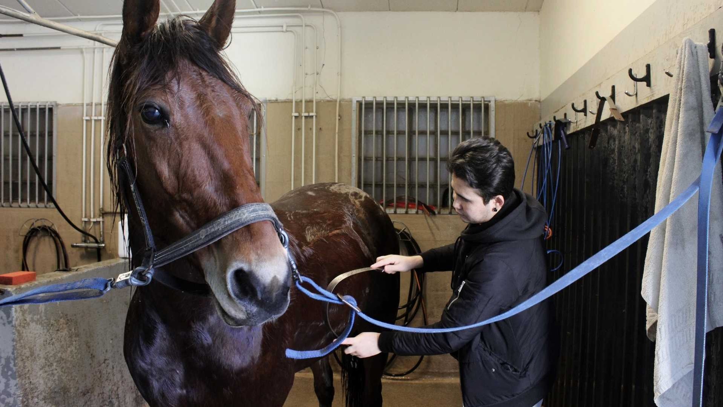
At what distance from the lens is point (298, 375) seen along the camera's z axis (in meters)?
3.48

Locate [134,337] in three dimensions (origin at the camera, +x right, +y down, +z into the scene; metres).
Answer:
(-0.70, 0.42, 1.26)

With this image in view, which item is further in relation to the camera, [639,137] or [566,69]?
[566,69]

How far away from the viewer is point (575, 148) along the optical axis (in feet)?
7.84

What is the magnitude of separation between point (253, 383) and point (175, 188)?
691 millimetres

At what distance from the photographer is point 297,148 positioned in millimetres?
3803

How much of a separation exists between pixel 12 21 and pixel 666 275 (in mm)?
5632

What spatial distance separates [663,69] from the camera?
1449mm

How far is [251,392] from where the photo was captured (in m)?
1.27

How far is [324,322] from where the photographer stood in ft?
5.57

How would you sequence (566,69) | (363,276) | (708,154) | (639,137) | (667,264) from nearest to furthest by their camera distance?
(708,154), (667,264), (639,137), (363,276), (566,69)

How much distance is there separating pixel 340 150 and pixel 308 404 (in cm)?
213

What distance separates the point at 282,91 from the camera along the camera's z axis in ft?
12.6

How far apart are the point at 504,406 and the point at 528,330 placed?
0.24 metres

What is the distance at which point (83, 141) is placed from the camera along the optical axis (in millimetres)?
4008

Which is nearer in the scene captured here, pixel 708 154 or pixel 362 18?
pixel 708 154

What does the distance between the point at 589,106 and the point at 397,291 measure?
153 cm

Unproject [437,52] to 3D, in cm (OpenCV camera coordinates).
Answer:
(70, -139, 373)

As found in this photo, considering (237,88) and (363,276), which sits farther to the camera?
(363,276)

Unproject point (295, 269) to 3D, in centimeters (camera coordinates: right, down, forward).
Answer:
(-17, 17, 103)

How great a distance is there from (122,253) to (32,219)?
1904 mm

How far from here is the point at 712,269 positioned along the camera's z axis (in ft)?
3.26

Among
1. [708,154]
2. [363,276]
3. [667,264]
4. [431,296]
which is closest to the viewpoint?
[708,154]
